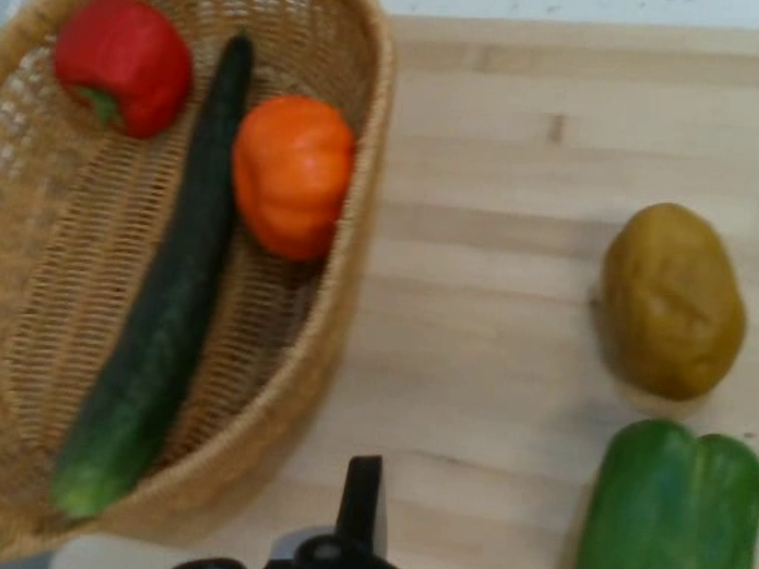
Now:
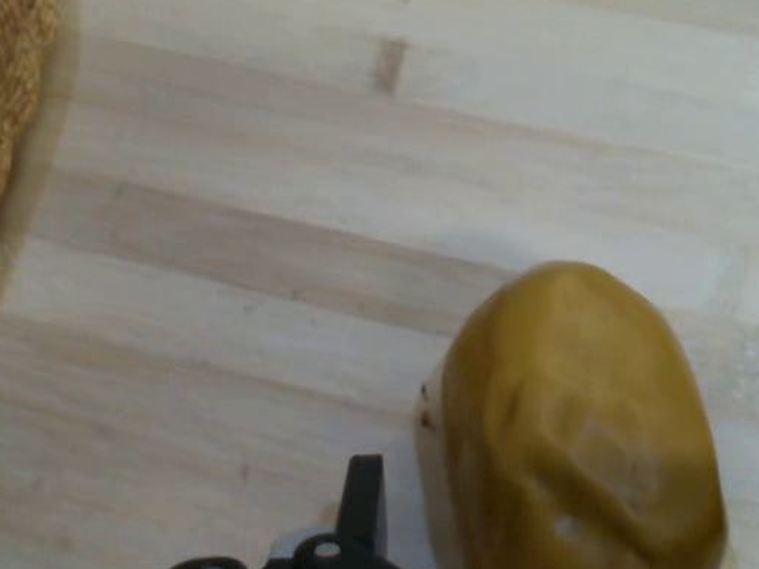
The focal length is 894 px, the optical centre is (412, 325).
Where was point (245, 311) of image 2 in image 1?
[491, 260]
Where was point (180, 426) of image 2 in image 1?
[465, 317]
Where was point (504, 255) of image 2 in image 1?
[629, 218]
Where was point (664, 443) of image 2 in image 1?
[708, 273]
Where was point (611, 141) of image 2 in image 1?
[685, 153]
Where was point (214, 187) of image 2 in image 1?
[467, 201]
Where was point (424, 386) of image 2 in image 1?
[591, 287]
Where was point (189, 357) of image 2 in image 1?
[465, 285]
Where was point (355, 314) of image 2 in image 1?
[550, 256]
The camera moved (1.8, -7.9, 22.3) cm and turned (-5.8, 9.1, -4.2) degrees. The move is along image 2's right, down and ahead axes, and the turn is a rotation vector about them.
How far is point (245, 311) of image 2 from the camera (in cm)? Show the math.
Match in image 1: (491, 260)
Lens distortion: small
Corrected for the turn = (491, 260) rotated by (5.8, -9.1, 4.2) degrees = (357, 169)
Shift in y = 169 - 311 = -142 px
Pixels from centre = 169 - 325 = -156 px
Depth = (focal length * move down - pixels from centre * move ahead) / shift = (894 * (-7.9) - (-156) * 22.3) / (-142) = (-7062.6 - (-3478.8)) / (-142) = -3583.8 / (-142) = 25.2 cm
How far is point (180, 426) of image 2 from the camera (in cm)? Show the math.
Match in image 1: (465, 317)
Lens distortion: small
Corrected for the turn = (465, 317) rotated by (5.8, -9.1, 4.2) degrees = (326, 225)
Shift in y = 225 - 426 = -201 px
Pixels from centre = 225 - 325 = -100 px
Depth = (focal length * move down - pixels from centre * move ahead) / shift = (894 * (-7.9) - (-100) * 22.3) / (-201) = (-7062.6 - (-2230)) / (-201) = -4832.6 / (-201) = 24.0 cm
